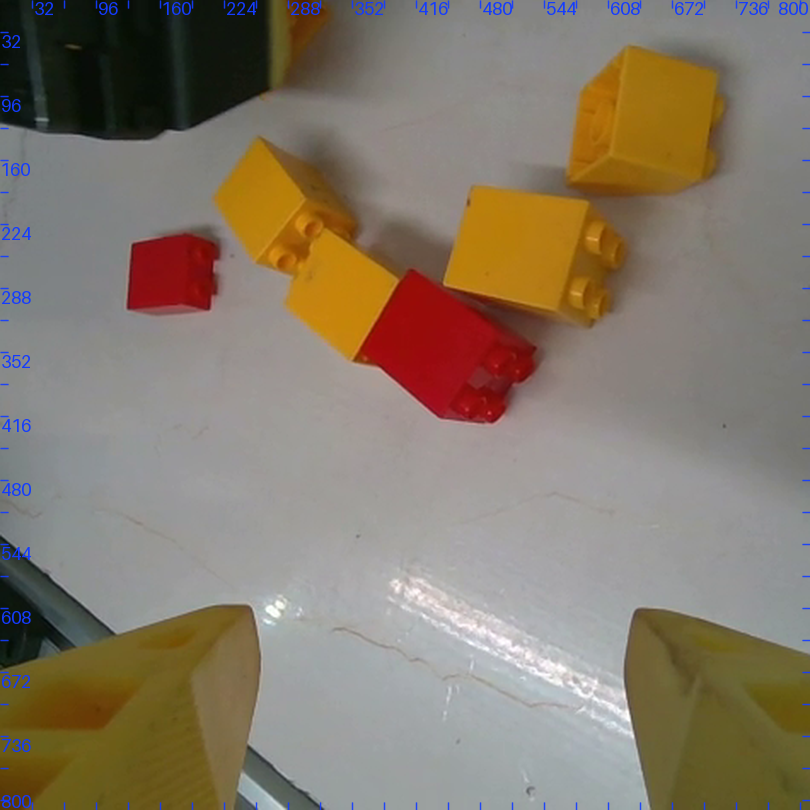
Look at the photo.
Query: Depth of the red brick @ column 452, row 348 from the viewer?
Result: Approximately 0.201 m
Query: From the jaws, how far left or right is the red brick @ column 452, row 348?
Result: Right by 0.003 m
